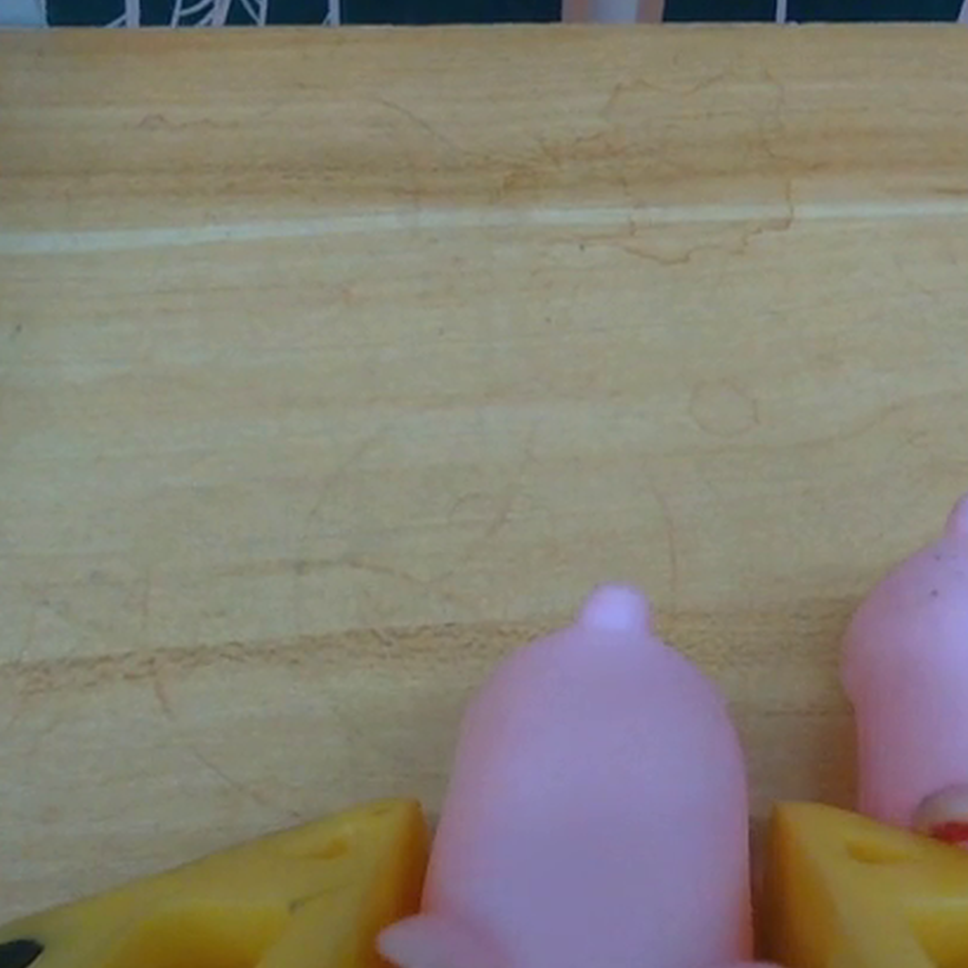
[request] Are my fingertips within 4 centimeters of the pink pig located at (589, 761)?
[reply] Yes.
